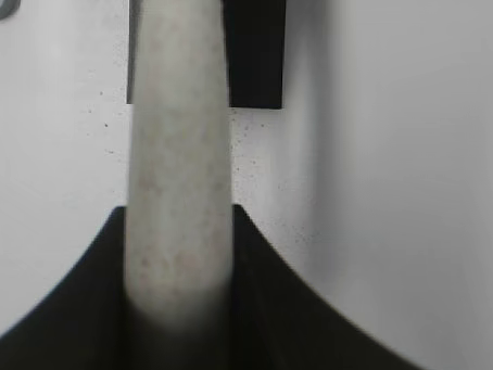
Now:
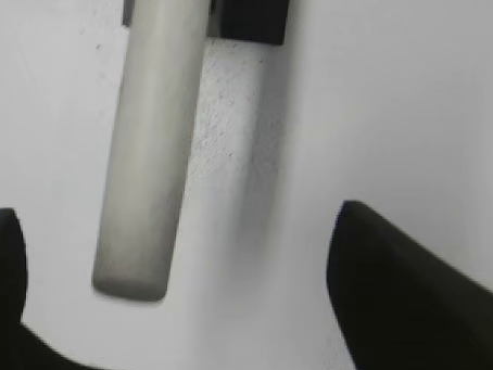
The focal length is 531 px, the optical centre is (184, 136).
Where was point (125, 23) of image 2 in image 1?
[130, 100]
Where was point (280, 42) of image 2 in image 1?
[279, 106]
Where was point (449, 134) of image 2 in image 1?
[453, 182]
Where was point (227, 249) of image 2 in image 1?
hidden
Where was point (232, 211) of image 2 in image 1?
hidden
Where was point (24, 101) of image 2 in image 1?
[39, 181]
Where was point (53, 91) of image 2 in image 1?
[66, 170]
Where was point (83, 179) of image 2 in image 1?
hidden
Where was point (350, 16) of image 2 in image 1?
[343, 77]
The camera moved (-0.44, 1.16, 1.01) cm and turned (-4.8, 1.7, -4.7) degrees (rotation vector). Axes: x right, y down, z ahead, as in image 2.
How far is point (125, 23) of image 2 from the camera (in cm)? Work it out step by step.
Same point in image 1: (130, 100)
Lens distortion: small
Without the rotation = (130, 100) rotated by (4.8, -1.7, 4.7) degrees = (118, 50)
Parallax in y = 50 - 23 = 27 px
Pixels from centre = 50 - 136 = -86 px
Depth = (focal length * move down - pixels from centre * move ahead) / parallax = (531 * 1.16 - (-86) * 1.01) / 27 = (615.96 - (-86.86)) / 27 = 702.82 / 27 = 26.0 cm
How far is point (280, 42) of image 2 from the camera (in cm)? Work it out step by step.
Same point in image 1: (279, 106)
Lens distortion: small
Without the rotation = (279, 106) rotated by (4.8, -1.7, 4.7) degrees = (267, 69)
Parallax in y = 69 - 42 = 27 px
Pixels from centre = 69 - 136 = -67 px
Depth = (focal length * move down - pixels from centre * move ahead) / parallax = (531 * 1.16 - (-67) * 1.01) / 27 = (615.96 - (-67.67)) / 27 = 683.63 / 27 = 25.3 cm
